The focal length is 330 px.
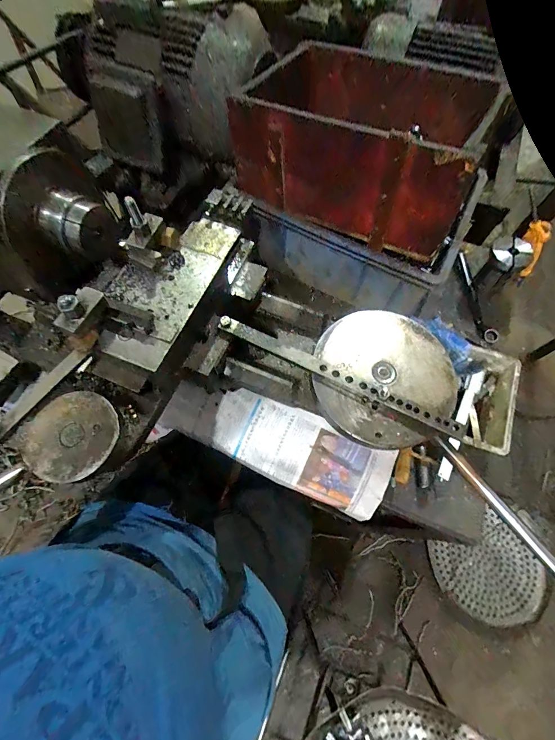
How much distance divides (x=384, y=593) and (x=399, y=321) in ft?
3.311

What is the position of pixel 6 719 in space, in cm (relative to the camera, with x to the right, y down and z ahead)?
(-13.0, 16.8, 15.9)

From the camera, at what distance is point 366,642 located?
1015 mm

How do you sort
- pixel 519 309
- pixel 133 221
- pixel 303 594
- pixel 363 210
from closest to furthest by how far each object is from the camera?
pixel 133 221, pixel 363 210, pixel 303 594, pixel 519 309

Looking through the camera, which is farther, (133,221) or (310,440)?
(310,440)

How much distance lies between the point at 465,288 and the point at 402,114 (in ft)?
1.140

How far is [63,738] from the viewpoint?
0.164 m

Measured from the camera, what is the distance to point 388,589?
1.076 m

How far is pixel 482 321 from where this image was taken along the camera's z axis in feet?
2.156

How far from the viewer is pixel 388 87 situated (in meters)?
0.573

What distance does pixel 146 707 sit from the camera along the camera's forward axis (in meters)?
0.214

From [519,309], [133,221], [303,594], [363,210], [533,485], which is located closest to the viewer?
[133,221]

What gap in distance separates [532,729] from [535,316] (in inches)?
59.21

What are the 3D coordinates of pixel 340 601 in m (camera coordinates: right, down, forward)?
(0.204, 0.743, 1.065)

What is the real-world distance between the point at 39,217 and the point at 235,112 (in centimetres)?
35.1

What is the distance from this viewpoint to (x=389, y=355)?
0.459m

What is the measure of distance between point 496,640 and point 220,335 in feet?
4.298

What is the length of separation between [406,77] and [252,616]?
861mm

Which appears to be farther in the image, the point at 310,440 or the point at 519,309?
the point at 519,309

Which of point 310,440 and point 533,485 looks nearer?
point 310,440

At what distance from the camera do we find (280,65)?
52.5 cm

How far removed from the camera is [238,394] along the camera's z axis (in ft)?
1.749

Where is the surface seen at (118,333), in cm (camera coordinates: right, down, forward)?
(-18.7, -4.3, 38.9)
